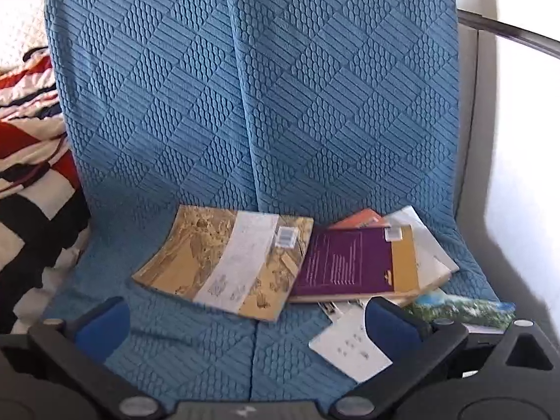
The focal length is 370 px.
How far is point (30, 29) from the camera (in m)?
1.386
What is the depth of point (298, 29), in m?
0.451
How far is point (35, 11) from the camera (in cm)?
134.1
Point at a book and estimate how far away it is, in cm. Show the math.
Position in the image: (237, 262)
Edge pixels: (208, 306), (234, 210)
Span in the image = √((234 − 208)² + (306 − 210)²) = 99 px
Real span ≈ 15.9 cm
Distance from the camera = focal length × real span ÷ span in the image = 370 × 15.9 ÷ 99 = 59.4 cm
